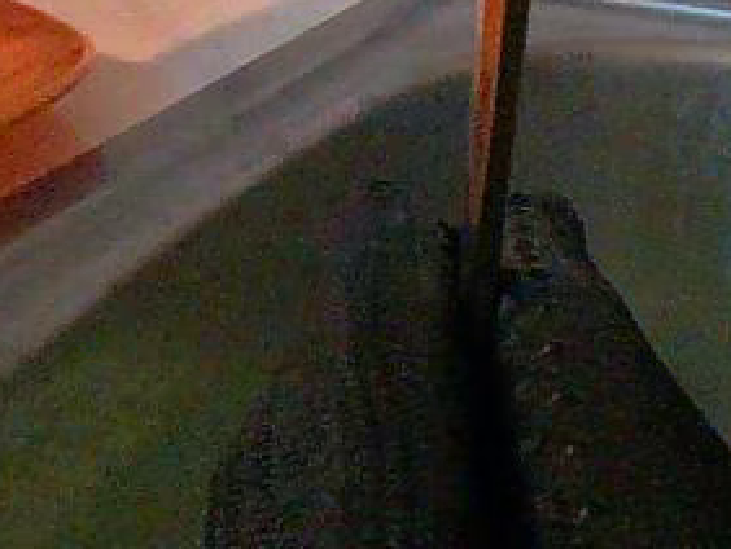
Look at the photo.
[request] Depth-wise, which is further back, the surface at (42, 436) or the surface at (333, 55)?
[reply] surface at (333, 55)
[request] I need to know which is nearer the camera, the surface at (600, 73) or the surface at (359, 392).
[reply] surface at (359, 392)
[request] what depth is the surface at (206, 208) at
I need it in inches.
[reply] 9.2
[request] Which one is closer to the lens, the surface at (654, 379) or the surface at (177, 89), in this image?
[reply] surface at (654, 379)
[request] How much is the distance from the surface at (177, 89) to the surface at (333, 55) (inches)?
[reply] 1.9
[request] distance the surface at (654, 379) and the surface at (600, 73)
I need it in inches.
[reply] 10.6
